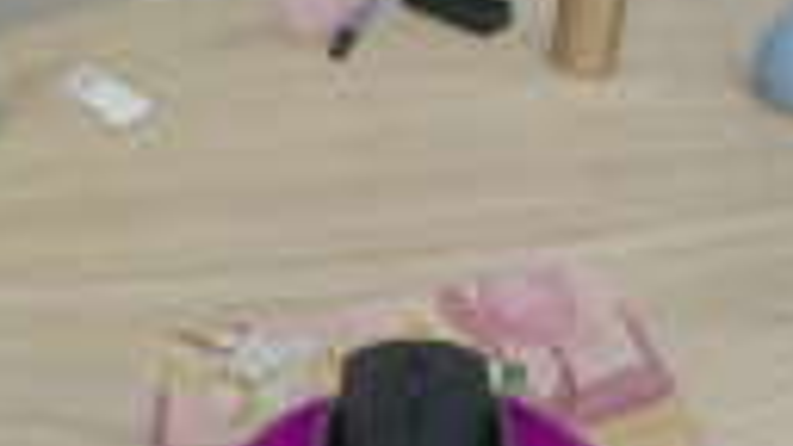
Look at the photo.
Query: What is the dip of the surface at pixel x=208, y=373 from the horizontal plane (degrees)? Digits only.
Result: 1
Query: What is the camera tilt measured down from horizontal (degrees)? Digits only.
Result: 45
